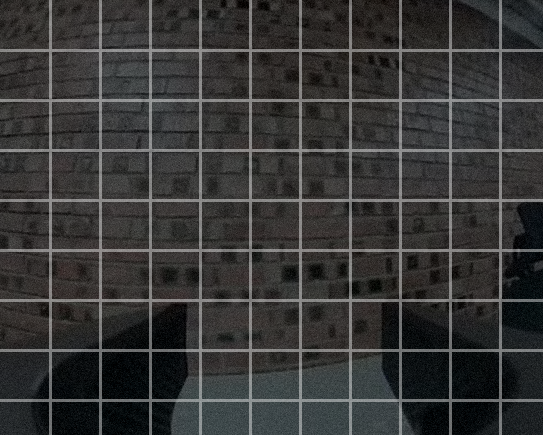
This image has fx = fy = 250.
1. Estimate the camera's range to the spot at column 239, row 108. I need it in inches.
About 26.1in.
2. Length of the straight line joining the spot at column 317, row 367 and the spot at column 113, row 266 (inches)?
About 24.3in.
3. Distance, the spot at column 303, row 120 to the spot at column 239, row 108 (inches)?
About 7.3in.
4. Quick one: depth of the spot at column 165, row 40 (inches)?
About 25.0in.
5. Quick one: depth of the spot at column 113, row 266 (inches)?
About 23.7in.
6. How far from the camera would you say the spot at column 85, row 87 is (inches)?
About 23.4in.
